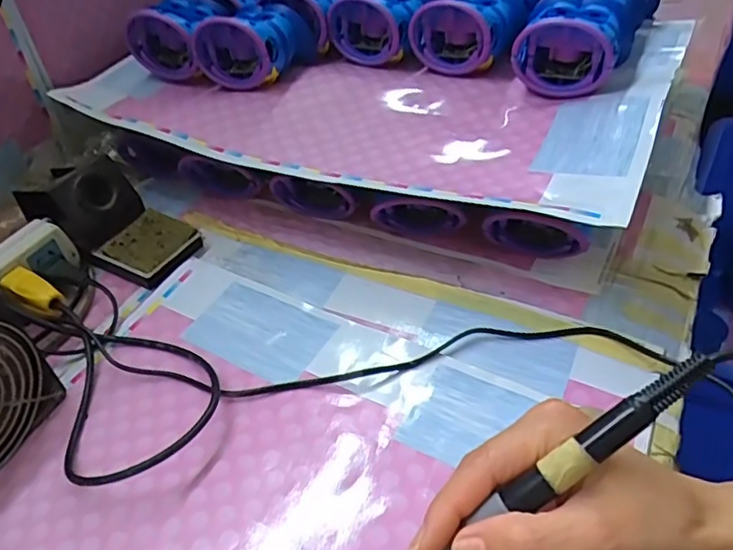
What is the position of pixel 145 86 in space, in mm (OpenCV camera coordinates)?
(-230, -195, 618)

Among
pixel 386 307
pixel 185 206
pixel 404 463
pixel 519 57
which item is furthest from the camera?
pixel 185 206

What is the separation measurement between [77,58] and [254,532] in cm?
56.2

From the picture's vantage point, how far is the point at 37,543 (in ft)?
1.145

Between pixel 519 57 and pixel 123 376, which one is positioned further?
pixel 519 57

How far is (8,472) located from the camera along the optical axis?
15.37 inches

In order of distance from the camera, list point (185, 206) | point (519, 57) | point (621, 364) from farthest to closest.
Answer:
point (185, 206) > point (519, 57) > point (621, 364)

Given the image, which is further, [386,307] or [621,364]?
[386,307]

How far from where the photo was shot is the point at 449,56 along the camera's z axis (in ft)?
1.908

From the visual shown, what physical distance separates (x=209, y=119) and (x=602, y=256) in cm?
36.7

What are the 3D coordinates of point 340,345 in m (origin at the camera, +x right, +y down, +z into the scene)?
(-0.020, 0.053, 0.448)

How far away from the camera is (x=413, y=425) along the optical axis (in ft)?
1.281

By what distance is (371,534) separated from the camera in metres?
0.339

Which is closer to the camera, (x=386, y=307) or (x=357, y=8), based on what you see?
(x=386, y=307)

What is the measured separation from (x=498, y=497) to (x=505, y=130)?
1.170 feet

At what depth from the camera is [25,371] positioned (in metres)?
0.392

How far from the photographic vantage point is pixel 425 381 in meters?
0.414

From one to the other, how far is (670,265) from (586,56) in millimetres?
189

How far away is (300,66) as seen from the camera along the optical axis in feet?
2.010

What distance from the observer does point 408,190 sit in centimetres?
45.9

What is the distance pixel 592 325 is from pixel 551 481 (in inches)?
9.03

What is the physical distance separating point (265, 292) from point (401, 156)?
0.525ft

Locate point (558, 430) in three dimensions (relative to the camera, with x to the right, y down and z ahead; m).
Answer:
(0.079, 0.064, 0.249)
